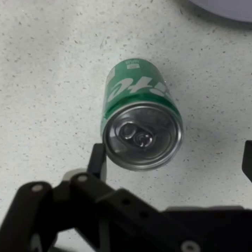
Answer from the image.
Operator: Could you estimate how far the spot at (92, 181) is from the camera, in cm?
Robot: It's 10.9cm away.
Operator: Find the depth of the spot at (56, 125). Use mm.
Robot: I'd estimate 276mm.
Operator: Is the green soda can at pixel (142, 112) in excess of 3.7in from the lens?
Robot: Yes.
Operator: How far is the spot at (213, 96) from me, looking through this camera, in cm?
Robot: It's about 27.0cm away.
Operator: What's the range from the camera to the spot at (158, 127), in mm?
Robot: Approximately 164mm.
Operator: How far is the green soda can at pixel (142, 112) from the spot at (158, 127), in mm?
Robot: 15mm or so.
